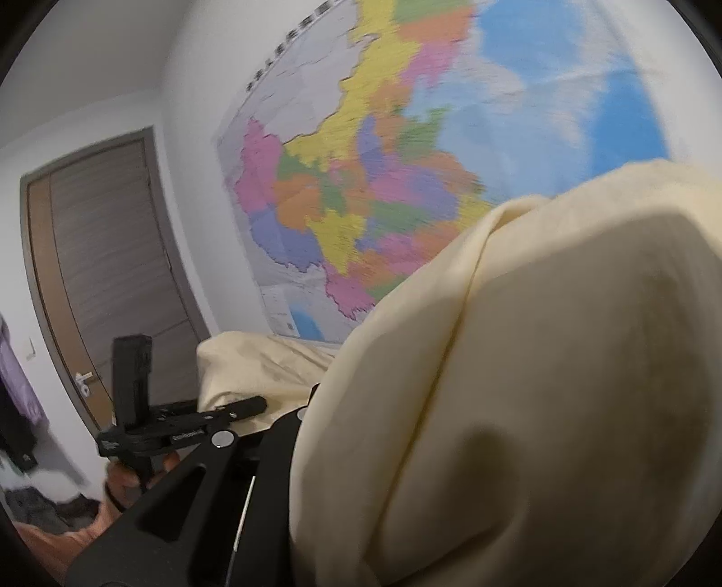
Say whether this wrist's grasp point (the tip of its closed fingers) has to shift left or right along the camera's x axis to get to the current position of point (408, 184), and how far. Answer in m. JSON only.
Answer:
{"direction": "right", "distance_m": 0.060}

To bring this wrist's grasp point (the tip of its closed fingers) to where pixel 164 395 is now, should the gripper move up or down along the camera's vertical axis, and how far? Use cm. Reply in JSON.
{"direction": "down", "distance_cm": 48.8}

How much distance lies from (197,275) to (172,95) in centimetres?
88.4

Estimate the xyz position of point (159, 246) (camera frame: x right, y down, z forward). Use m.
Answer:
(-1.059, -0.252, 1.173)

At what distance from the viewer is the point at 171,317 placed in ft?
3.931

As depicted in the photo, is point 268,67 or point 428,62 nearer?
point 428,62

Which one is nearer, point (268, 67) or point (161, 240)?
point (268, 67)

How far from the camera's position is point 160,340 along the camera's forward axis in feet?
3.740

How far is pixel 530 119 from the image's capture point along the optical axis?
0.211 metres

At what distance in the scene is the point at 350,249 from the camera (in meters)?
0.459

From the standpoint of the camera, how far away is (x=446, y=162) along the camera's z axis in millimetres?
297

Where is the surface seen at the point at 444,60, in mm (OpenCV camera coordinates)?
(98, -276, 232)

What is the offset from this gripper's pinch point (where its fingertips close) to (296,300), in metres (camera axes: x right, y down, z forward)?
(-0.151, -0.023, 0.507)

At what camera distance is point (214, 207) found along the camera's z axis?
770 millimetres

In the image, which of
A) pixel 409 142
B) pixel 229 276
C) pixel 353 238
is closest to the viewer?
pixel 409 142

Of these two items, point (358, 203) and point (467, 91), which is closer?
point (467, 91)

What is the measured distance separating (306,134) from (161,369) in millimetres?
1339

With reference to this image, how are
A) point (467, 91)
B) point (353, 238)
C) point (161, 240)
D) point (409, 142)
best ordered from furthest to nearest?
point (161, 240), point (353, 238), point (409, 142), point (467, 91)

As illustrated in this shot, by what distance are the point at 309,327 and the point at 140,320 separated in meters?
1.074

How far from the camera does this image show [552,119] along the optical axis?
196 millimetres

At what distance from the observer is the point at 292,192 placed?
1.630ft

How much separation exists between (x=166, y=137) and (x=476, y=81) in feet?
4.491

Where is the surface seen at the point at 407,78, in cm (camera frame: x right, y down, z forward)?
(5.8, -27.3, 27.2)

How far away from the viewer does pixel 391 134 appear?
32.5cm

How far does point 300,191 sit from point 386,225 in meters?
0.196

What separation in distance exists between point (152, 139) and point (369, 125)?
1.523m

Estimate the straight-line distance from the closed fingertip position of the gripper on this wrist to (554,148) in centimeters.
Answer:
28.7
